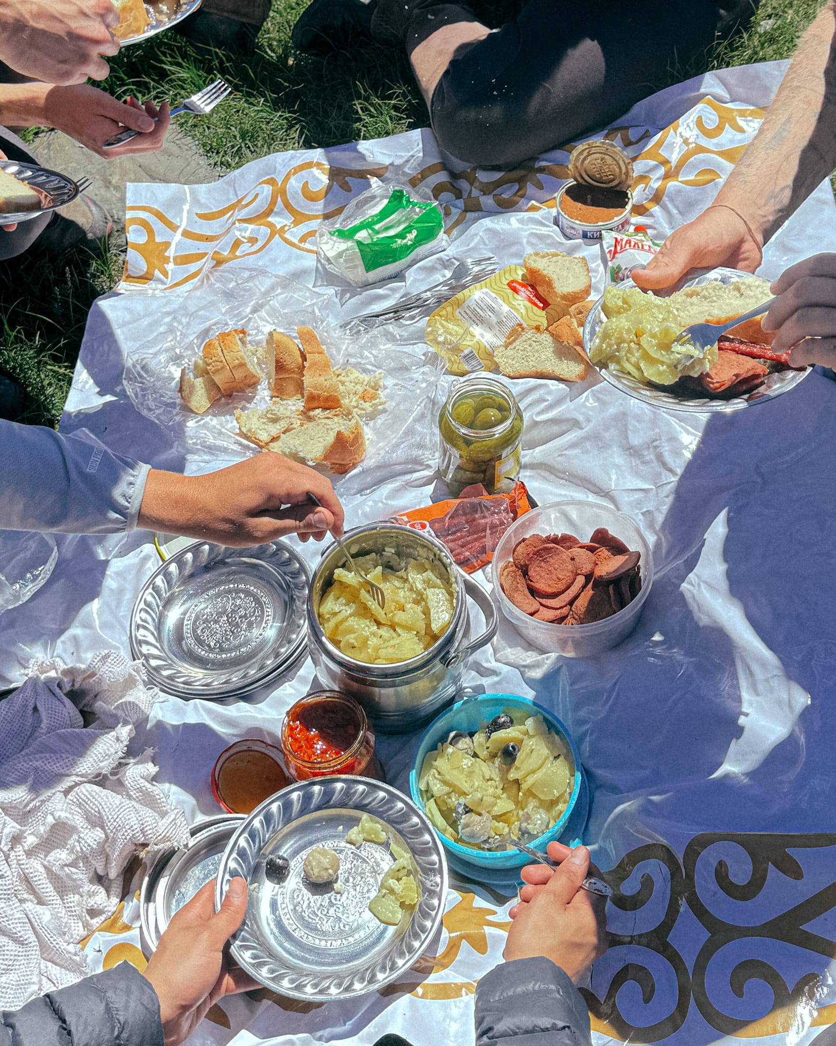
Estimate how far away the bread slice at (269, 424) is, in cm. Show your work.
Edges: (238, 430), (302, 415)
Physical span ~ 18.8 cm
Span in the image = sqrt((302 - 238)**2 + (430 - 415)**2) = 66 px
Focal length ~ 830 px
Distance = focal length * physical span / span in the image = 830 * 18.8 / 66 = 236.4 cm
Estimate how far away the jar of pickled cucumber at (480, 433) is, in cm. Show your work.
Edges: (487, 374), (487, 490)
Physical span ~ 29.1 cm
Span in the image = 490 - 374 = 116 px
Distance = focal length * physical span / span in the image = 830 * 29.1 / 116 = 208.2 cm
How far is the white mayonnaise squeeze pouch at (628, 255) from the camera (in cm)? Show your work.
Edges: (602, 243), (661, 243)
Physical span ~ 18.0 cm
Span in the image = 661 - 602 = 59 px
Distance = focal length * physical span / span in the image = 830 * 18.0 / 59 = 253.2 cm
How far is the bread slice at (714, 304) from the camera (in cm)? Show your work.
Edges: (671, 306), (770, 283)
Physical span ~ 23.3 cm
Span in the image = sqrt((770 - 671)**2 + (306 - 283)**2) = 102 px
Distance = focal length * physical span / span in the image = 830 * 23.3 / 102 = 189.6 cm
